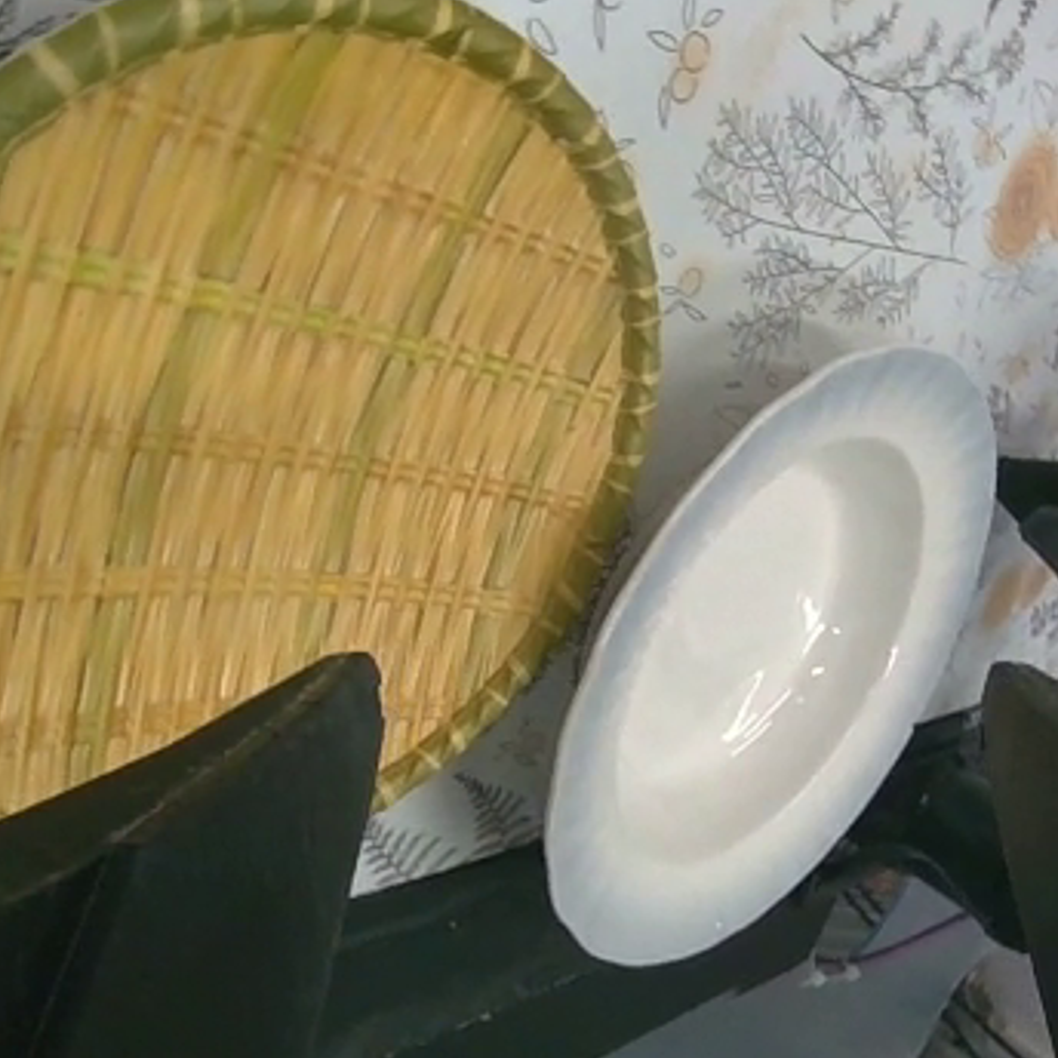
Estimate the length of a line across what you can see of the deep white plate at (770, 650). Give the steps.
True size ≈ 20.0 cm
Edge pixels: (583, 942), (956, 366)
Size in the image = sqrt((956 - 583)^2 + (942 - 366)^2) = 686 px
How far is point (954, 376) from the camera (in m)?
0.36
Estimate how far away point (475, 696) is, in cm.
29.1
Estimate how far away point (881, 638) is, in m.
0.43
